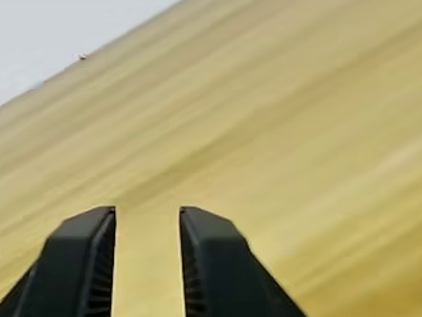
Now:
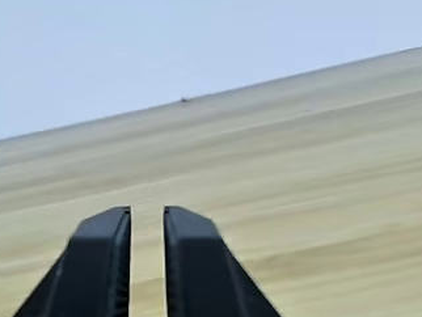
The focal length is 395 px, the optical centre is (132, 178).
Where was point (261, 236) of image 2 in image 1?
[158, 155]
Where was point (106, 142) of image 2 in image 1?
[15, 122]
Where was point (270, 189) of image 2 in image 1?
[162, 113]
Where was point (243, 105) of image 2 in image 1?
[133, 47]
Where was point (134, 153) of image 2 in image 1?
[42, 124]
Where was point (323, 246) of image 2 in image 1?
[207, 145]
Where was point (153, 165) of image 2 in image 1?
[61, 128]
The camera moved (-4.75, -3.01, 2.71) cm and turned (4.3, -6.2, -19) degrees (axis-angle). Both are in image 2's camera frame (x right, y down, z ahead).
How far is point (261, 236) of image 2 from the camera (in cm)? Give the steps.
In image 1: (158, 155)
Lens distortion: small
With the camera's turn undone = (158, 155) rotated by (-4.3, 6.2, 19) degrees = (202, 201)
Shift in x = 202 − 261 = -59 px
Pixels from centre = 202 − 132 = 70 px
Depth = (focal length × move right − pixels from centre × move ahead) ÷ shift = (395 × (-4.75) − 70 × 2.71) ÷ (-59) = (-1876.25 − 189.7) ÷ (-59) = -2065.95 ÷ (-59) = 35.0 cm
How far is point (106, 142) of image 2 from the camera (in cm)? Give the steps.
In image 1: (15, 122)
Lens distortion: small
With the camera's turn undone = (15, 122) rotated by (-4.3, 6.2, 19) degrees = (79, 126)
Shift in x = 79 − 106 = -27 px
Pixels from centre = 79 − 132 = -53 px
Depth = (focal length × move right − pixels from centre × move ahead) ÷ shift = (395 × (-4.75) − (-53) × 2.71) ÷ (-27) = (-1876.25 − (-143.63)) ÷ (-27) = -1732.62 ÷ (-27) = 64.2 cm
